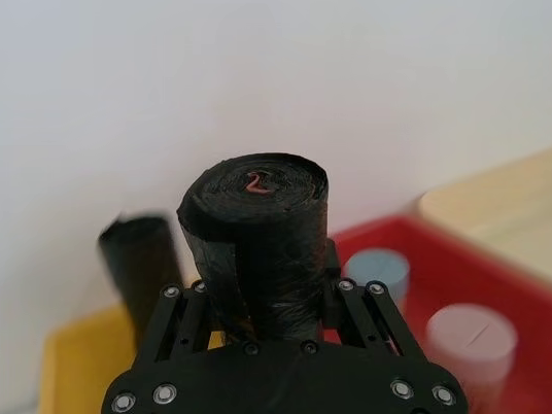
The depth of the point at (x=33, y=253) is 298 mm.
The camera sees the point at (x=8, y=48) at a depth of 248 mm.
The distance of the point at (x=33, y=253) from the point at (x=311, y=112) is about 259 mm.
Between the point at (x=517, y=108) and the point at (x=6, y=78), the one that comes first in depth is the point at (x=6, y=78).
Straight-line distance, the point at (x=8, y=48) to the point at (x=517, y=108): 500 mm.
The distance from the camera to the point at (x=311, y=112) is 372 mm.
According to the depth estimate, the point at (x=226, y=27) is 308 mm from the camera.
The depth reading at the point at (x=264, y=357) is 111 mm.
